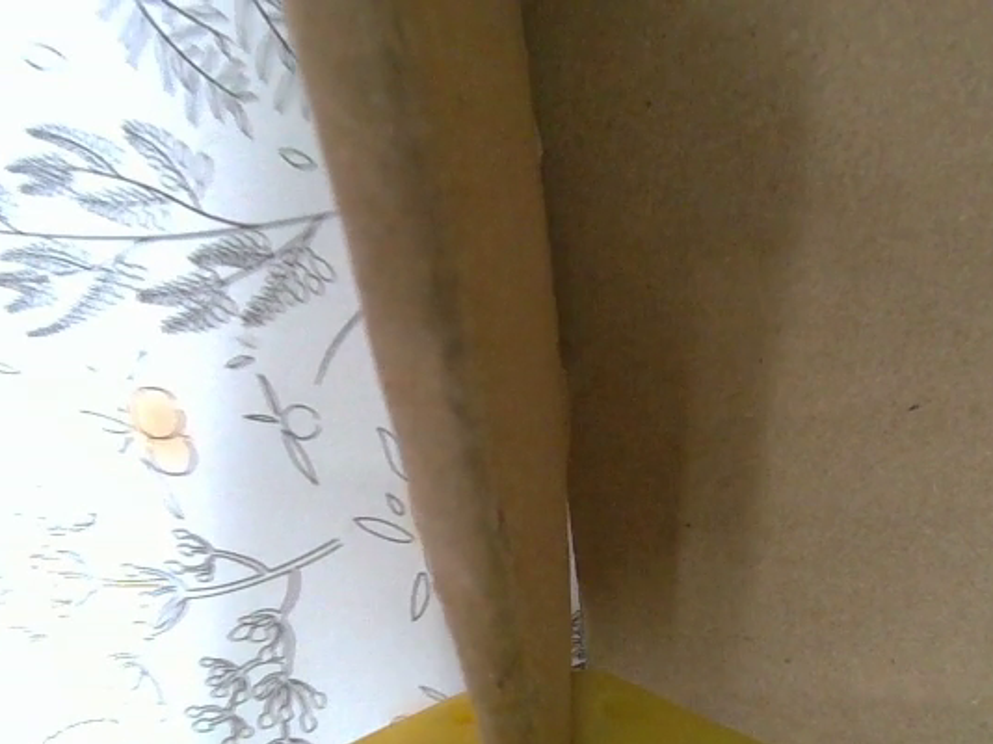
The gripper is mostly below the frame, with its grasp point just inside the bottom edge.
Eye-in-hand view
> How far sideways must you move the gripper to be aligned with the cardboard @ 841,218 (cm)?
4.0 cm right
> If the gripper moves 6 cm in the direction it points, is it still short of the cardboard @ 841,218, or not? Reply YES or NO.
NO
